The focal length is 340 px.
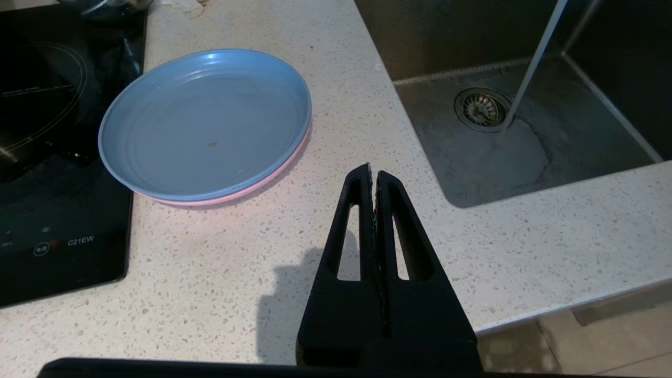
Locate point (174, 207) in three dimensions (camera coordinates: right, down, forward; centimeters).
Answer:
(-14.8, 1.1, 30.7)

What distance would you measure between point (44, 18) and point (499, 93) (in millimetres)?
753

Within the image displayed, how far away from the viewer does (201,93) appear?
1.187ft

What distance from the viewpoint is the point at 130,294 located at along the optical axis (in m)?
0.272

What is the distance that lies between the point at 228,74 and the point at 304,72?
0.085 m

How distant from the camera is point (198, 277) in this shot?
0.277m

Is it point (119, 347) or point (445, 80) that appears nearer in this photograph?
point (119, 347)

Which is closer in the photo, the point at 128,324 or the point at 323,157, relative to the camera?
the point at 128,324

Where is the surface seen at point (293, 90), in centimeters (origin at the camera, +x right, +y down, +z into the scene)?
(-4.6, -10.6, 34.7)

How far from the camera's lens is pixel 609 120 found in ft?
2.138

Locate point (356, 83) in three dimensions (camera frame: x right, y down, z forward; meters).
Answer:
(0.020, -0.127, 0.390)

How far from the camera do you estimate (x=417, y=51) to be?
636mm

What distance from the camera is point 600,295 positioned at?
26.3 cm

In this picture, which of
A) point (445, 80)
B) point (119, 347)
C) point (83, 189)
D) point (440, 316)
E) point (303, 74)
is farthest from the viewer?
point (445, 80)

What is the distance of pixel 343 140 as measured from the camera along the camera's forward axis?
34.5 centimetres

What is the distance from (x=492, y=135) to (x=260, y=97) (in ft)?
1.534

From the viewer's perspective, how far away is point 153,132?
0.329 m

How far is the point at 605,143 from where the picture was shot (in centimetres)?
62.6

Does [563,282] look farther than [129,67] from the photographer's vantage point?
No

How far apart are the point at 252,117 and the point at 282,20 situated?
19.0 cm

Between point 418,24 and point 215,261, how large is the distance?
53.0cm

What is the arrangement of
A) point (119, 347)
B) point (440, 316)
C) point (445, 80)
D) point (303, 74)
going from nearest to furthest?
point (440, 316) → point (119, 347) → point (303, 74) → point (445, 80)

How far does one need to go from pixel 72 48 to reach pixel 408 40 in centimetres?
50.2
